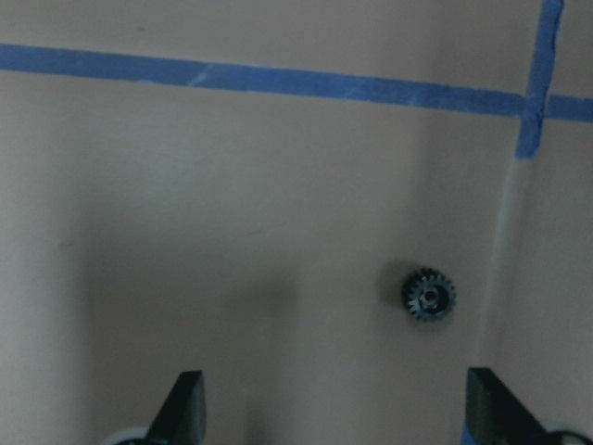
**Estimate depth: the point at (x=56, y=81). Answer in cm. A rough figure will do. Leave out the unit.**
17

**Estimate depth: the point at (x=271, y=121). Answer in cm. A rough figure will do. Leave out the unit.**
18

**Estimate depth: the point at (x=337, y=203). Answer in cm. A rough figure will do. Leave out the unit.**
18

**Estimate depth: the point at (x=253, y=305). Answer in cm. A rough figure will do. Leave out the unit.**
19

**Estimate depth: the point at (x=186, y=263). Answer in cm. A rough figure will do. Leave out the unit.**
19

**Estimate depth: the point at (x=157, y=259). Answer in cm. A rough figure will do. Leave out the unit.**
19

